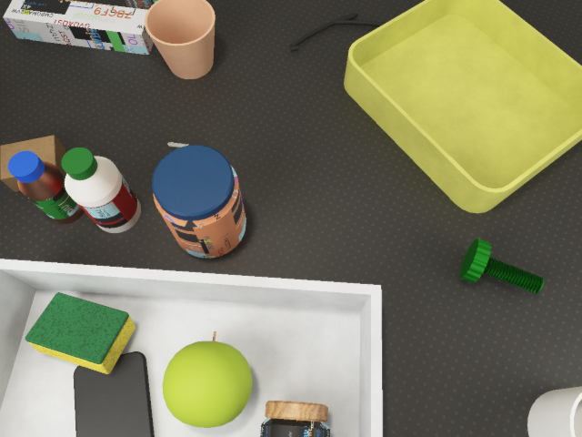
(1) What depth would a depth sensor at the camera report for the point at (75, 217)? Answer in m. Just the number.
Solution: 0.551
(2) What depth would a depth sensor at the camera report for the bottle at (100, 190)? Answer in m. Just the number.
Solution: 0.473
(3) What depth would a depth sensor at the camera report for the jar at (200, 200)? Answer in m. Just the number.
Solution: 0.439
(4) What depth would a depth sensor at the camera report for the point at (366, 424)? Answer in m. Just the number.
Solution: 0.425
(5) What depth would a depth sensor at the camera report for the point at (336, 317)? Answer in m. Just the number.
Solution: 0.509
